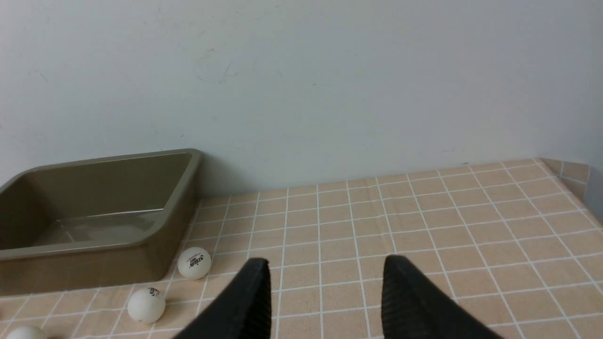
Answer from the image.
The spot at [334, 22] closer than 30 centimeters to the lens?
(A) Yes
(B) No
B
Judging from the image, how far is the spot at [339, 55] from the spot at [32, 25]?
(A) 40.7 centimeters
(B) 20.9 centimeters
A
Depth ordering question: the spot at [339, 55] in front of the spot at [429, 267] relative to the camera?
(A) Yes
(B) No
B
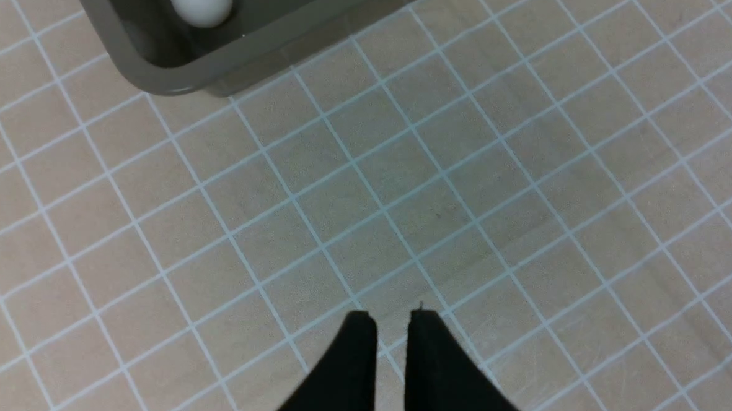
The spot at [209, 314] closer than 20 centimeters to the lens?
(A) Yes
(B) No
B
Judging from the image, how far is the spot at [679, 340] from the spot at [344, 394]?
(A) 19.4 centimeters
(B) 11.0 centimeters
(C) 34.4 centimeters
C
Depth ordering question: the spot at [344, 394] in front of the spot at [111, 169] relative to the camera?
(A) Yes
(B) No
A
